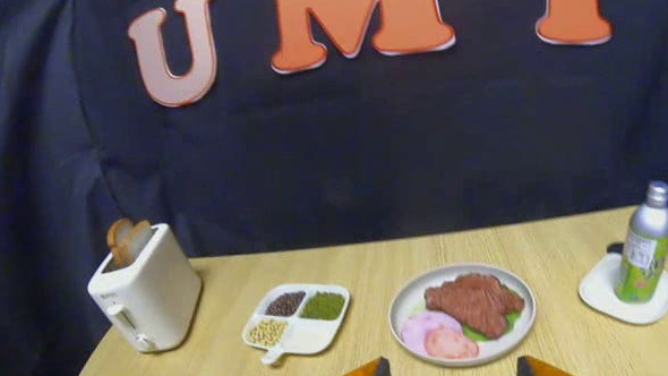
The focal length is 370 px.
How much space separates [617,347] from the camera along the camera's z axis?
1.065 feet

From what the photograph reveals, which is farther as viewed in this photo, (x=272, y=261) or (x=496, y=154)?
(x=272, y=261)

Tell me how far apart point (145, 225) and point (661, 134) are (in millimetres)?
1056

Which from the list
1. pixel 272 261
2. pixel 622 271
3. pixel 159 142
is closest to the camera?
pixel 622 271

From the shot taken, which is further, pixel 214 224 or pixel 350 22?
pixel 214 224

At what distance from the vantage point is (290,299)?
64.0 centimetres

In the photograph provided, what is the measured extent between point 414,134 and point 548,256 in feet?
1.23

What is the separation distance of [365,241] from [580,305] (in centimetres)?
53.0

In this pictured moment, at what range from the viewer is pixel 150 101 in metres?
0.88

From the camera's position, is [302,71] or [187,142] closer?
[302,71]

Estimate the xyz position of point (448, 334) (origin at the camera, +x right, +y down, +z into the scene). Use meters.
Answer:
(0.142, 0.225, 0.440)

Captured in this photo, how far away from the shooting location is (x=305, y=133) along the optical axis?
0.79 meters

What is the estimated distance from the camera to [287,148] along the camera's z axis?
82.5 centimetres

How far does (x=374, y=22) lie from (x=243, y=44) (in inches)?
11.26

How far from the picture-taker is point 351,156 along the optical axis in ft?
2.58

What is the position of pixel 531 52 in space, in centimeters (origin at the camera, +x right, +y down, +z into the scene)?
(33.9, -29.6, 56.9)

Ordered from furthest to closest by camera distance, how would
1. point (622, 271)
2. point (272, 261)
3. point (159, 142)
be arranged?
1. point (159, 142)
2. point (272, 261)
3. point (622, 271)

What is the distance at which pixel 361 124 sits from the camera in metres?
0.74

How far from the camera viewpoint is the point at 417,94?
680 mm

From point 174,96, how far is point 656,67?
3.533ft

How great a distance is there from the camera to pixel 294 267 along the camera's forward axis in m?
0.78

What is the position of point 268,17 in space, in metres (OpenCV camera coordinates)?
(-0.162, -0.396, 0.692)

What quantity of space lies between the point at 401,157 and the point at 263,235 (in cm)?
44.8
